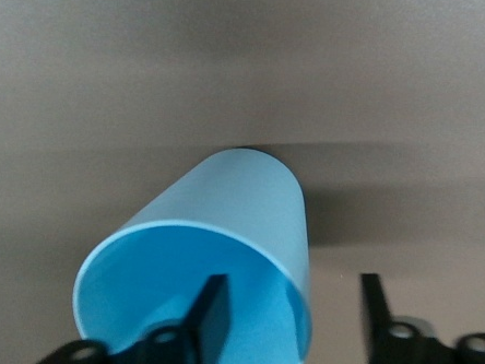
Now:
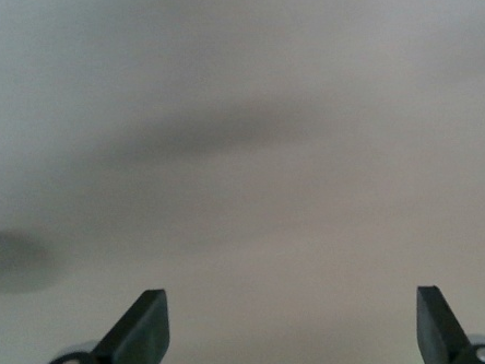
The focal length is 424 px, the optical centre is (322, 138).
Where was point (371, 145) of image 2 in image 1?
[35, 278]
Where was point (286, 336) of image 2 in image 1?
out of view
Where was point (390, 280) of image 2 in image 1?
out of view
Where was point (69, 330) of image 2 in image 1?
out of view
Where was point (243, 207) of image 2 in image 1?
out of view
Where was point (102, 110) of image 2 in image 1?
out of view
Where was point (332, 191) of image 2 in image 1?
out of view
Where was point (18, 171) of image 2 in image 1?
out of view
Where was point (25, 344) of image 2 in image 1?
out of view
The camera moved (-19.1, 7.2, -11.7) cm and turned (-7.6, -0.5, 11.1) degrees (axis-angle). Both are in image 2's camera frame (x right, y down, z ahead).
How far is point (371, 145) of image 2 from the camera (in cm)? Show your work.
Same point in image 1: (35, 278)
Lens distortion: small
Corrected for the turn = (35, 278) rotated by (7.6, 0.5, -11.1) degrees = (78, 267)
Shift in x = 78 - 371 = -293 px
Pixels from centre = 78 - 322 = -244 px
Depth = (focal length · move right - pixels from centre · move ahead) / shift = (424 · (-19.1) - (-244) · (-11.7)) / (-293) = (-8098.4 - 2854.8) / (-293) = -10953.2 / (-293) = 37.4 cm
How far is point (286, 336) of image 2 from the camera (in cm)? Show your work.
Same point in image 1: out of view, so can't triangulate
Depth ≈ 49.1 cm
